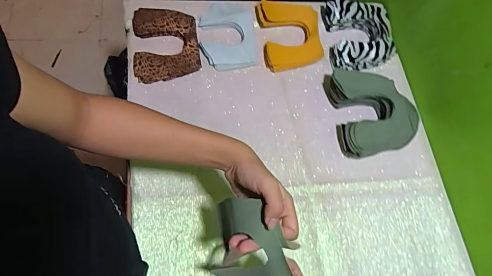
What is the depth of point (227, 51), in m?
0.71
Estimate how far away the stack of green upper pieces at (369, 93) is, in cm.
66.1
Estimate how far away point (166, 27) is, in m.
0.69
